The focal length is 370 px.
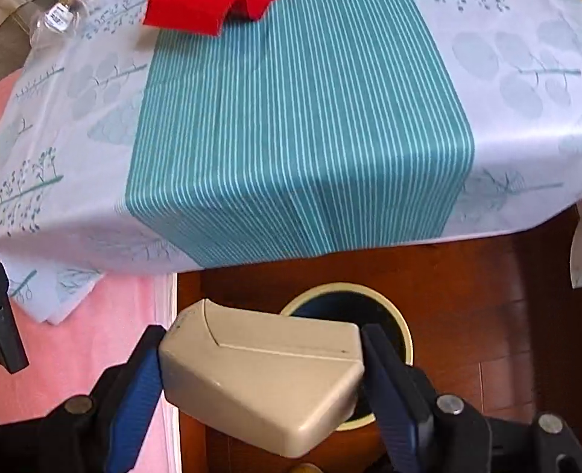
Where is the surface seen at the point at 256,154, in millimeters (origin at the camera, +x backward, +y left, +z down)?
(-223, 21, -51)

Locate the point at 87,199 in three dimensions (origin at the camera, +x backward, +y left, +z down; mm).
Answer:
(-246, 153, -28)

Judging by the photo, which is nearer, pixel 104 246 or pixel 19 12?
pixel 104 246

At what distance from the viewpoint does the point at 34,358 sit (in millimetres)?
376

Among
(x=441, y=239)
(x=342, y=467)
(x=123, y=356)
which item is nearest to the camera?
(x=441, y=239)

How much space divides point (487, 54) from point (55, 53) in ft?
1.520

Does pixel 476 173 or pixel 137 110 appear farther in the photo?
pixel 137 110

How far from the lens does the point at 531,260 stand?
759 millimetres

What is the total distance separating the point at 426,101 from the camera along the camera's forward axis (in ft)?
0.686

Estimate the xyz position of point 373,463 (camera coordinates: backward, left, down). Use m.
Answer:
(-0.676, -0.186, 0.489)

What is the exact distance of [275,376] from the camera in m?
0.093

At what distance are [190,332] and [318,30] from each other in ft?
0.790

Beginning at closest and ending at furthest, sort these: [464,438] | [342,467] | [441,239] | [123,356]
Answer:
1. [464,438]
2. [441,239]
3. [123,356]
4. [342,467]

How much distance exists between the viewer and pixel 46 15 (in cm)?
30.4

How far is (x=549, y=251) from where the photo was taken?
75.3 centimetres

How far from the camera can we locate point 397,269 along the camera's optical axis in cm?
83.0

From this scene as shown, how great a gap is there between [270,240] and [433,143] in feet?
0.472

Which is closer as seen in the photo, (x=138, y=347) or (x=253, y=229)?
(x=138, y=347)

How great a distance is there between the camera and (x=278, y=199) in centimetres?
23.1

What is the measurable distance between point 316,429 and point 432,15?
282 mm

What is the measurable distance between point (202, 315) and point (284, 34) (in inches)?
9.14

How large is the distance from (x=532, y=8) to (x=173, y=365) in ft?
1.150

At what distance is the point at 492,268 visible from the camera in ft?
2.552
